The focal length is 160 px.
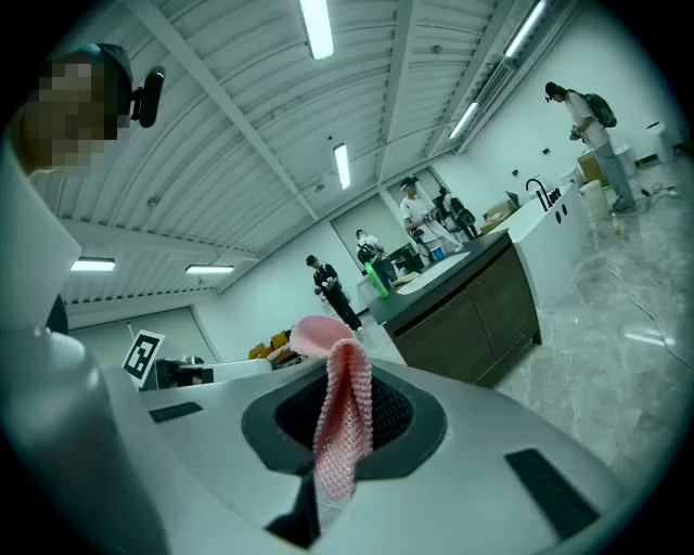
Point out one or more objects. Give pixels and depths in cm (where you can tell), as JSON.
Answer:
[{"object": "dark brown cabinet", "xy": [466, 314], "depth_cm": 60.9}, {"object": "green bottle", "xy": [375, 276], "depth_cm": 93.3}, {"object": "pink cloth", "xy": [341, 412]}]

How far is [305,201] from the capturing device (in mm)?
2959

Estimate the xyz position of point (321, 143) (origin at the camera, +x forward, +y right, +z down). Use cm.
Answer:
(202.8, -41.4, -197.4)

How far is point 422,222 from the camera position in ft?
6.441

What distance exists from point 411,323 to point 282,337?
4.177 m

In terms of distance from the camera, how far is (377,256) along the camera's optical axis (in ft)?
9.703

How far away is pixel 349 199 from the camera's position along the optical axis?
12.964 feet

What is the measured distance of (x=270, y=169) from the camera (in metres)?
1.952

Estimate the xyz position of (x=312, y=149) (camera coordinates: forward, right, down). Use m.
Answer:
(2.038, -0.540, -1.885)

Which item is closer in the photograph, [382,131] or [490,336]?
[490,336]

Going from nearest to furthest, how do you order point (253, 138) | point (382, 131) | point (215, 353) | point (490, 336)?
point (490, 336) < point (253, 138) < point (382, 131) < point (215, 353)

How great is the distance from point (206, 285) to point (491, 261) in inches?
209.82

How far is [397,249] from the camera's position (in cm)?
411.2

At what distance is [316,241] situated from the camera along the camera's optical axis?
4114mm

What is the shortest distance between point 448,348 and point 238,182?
276.0 cm

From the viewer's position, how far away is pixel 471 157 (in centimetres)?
345.5

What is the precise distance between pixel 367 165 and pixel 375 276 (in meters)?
3.349

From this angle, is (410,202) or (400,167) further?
(400,167)
